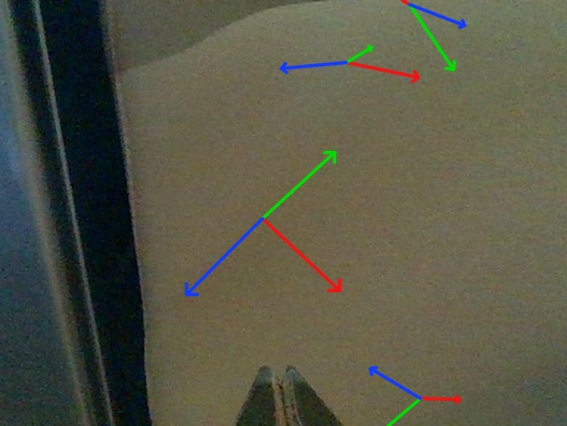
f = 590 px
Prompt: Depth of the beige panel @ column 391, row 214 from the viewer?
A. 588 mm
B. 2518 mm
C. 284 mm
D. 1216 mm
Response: C. 284 mm

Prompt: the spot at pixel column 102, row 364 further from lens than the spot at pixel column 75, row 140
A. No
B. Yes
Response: B. Yes

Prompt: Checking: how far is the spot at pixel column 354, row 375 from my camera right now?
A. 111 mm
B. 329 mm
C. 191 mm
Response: B. 329 mm

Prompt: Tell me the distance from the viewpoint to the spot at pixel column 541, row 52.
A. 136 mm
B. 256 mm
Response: B. 256 mm

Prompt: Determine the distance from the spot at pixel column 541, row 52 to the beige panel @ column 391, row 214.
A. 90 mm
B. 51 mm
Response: A. 90 mm

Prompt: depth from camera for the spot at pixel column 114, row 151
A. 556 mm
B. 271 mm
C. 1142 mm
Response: B. 271 mm

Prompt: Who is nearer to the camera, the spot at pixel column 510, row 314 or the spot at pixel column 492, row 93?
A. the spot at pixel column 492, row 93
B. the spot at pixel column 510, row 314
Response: A. the spot at pixel column 492, row 93

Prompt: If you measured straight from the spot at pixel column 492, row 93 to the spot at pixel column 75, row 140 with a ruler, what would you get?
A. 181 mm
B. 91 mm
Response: A. 181 mm

